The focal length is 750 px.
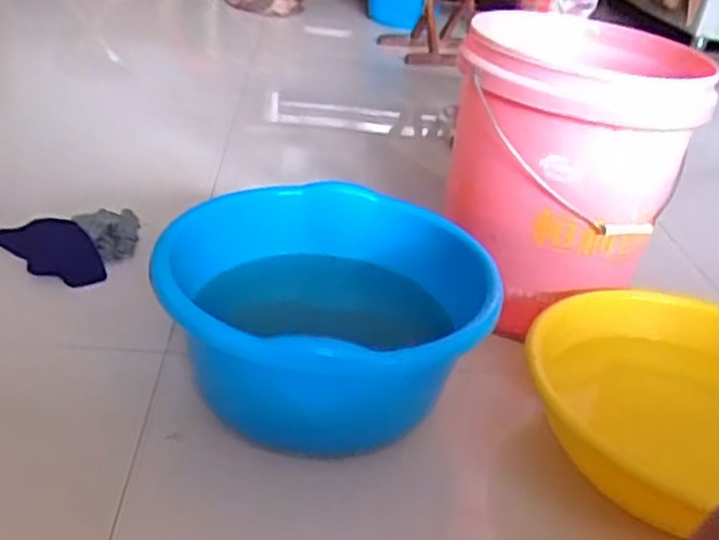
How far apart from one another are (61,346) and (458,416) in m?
0.467

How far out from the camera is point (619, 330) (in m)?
0.896

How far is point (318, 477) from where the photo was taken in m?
0.805

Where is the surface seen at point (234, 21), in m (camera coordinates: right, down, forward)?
(-0.451, -0.897, 2.715)

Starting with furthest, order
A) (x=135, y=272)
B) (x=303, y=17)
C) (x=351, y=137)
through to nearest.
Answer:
(x=303, y=17)
(x=351, y=137)
(x=135, y=272)

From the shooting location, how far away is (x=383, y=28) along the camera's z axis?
2523mm

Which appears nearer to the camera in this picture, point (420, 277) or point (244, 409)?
point (244, 409)

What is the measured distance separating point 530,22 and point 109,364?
2.199ft

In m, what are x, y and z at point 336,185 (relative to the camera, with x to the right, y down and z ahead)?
(-0.028, -0.103, 0.922)

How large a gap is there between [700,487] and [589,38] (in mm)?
612

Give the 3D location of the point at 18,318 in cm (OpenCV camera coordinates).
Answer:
(-40.2, 5.7, 90.2)

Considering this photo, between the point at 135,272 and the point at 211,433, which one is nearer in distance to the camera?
the point at 211,433

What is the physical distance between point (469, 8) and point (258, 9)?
0.767 m

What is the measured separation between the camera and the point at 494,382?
2.912 feet

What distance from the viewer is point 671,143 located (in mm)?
838

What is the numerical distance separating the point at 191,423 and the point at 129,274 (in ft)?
0.982

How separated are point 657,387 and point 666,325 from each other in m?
0.075

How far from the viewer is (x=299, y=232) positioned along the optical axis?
93.8cm

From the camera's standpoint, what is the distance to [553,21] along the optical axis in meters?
0.998

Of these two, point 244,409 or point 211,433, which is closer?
point 244,409

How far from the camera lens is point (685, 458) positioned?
2.856 feet

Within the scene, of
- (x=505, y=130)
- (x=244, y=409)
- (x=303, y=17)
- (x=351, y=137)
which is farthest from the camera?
(x=303, y=17)

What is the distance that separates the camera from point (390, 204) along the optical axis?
0.926 metres
